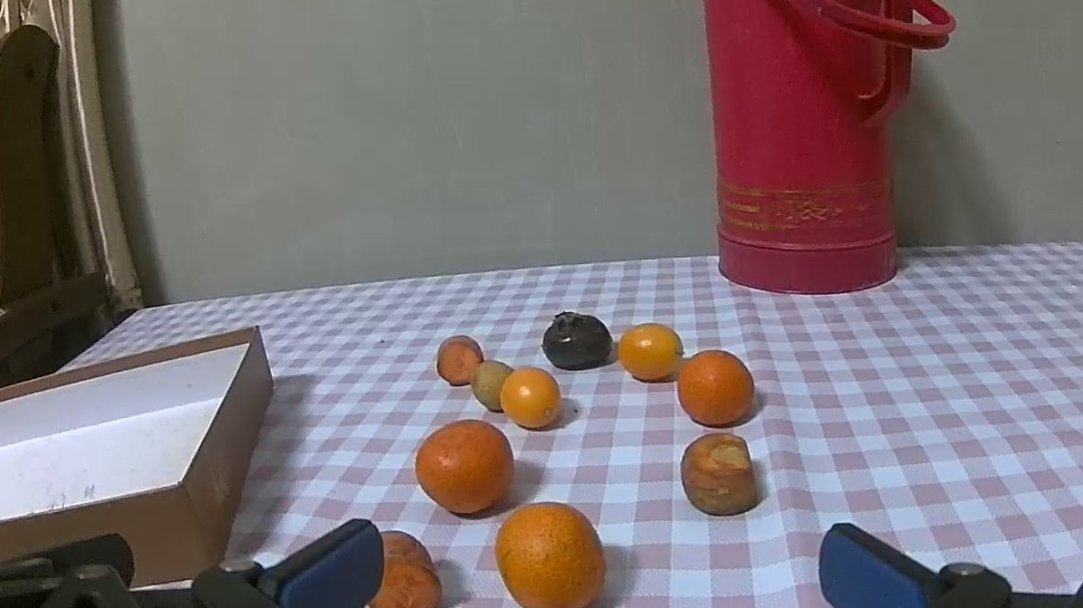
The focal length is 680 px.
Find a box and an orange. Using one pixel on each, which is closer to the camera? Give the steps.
Box: at (205, 451), depth ≈ 26.6 cm
Orange: at (551, 557), depth ≈ 20.8 cm
Compare the depths: 20.8 < 26.6
Closer to the camera: orange
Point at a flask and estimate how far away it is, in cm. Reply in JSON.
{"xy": [807, 71], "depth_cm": 43.0}
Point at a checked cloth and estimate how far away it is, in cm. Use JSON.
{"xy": [983, 406], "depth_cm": 31.2}
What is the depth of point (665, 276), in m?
0.570
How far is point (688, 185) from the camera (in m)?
0.619
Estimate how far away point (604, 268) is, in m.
0.602
